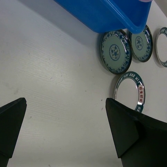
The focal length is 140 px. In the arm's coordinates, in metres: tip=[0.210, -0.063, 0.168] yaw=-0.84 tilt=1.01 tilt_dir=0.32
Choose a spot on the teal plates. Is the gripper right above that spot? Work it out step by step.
Teal plates: pixel (116, 51)
Spot straight below the gripper: (28, 93)
Gap right in the picture ≈ 0.279 m
Gap up in the picture ≈ 0.124 m
Picture right, in the arm's axes = (cos(yaw), sin(yaw)) = (cos(-0.84), sin(-0.84)) = (0.667, -0.745)
Picture up, in the arm's axes = (-sin(yaw), cos(yaw)) = (0.745, 0.667)
Move = gap right × picture right + gap up × picture up = 0.279 × (0.667, -0.745) + 0.124 × (0.745, 0.667) = (0.278, -0.125) m
New position = tip + move = (0.210, -0.063) + (0.278, -0.125) = (0.488, -0.188) m
Distance to move = √(0.278² + (-0.125)²) = 0.305 m
Lined up (within 0.02 m)? 0.305 ≥ 0.02, so no
